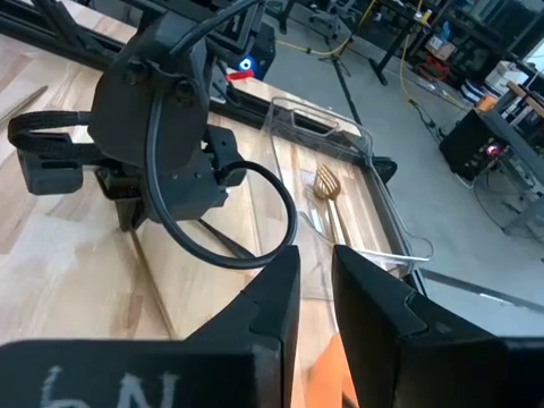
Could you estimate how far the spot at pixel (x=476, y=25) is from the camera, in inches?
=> It's 166.2 inches away.
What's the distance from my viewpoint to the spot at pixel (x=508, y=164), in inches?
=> 132.7 inches from the camera.
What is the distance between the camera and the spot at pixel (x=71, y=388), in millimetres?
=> 35 millimetres from the camera.
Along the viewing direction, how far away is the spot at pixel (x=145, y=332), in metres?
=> Its depth is about 0.312 metres.
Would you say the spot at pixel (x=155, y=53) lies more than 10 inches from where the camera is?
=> no
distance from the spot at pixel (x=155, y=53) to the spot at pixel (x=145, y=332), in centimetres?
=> I get 22.7 centimetres.
